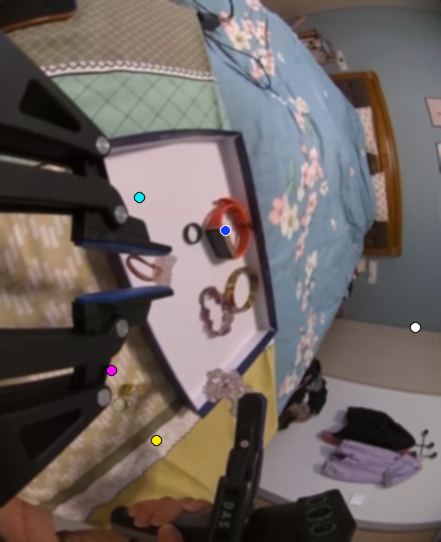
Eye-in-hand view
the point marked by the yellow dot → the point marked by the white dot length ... 2877 mm
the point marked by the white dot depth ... 1861 mm
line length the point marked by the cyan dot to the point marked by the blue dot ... 98 mm
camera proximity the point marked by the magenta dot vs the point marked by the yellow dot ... the point marked by the magenta dot
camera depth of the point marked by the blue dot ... 244 mm
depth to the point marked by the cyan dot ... 190 mm
